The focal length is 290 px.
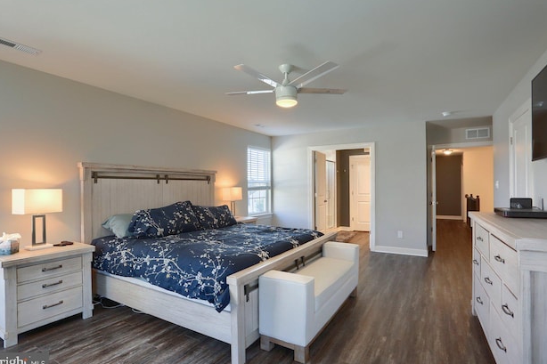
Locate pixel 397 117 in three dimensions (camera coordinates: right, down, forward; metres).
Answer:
(2.15, -1.11, 5.06)

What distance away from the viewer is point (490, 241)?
2092mm

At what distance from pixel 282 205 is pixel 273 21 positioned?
4918 mm

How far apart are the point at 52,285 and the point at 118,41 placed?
2235mm

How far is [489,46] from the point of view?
247 centimetres

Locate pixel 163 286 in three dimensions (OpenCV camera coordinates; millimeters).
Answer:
(-958, 908, 2540)

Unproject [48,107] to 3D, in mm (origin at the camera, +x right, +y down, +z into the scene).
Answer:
(-2374, -790, 3083)

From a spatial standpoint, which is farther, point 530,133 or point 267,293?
point 530,133

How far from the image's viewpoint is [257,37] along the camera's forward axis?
2300 mm

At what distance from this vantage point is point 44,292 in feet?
8.57

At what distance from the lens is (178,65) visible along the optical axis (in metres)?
2.82

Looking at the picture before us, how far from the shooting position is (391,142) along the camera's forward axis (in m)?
5.56

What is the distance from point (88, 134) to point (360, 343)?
359 centimetres

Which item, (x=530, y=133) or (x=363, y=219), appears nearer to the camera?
(x=530, y=133)

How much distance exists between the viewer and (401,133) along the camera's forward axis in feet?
17.9

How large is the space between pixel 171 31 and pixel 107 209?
2329 mm

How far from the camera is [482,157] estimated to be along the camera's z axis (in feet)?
31.7

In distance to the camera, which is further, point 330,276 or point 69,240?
point 69,240

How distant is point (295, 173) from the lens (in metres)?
6.58

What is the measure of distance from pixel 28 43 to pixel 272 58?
2.01 m

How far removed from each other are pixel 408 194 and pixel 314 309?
12.8ft

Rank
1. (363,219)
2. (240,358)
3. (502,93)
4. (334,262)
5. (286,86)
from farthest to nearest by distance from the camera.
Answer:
(363,219), (502,93), (334,262), (286,86), (240,358)

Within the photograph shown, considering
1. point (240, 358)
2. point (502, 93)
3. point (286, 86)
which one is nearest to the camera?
point (240, 358)
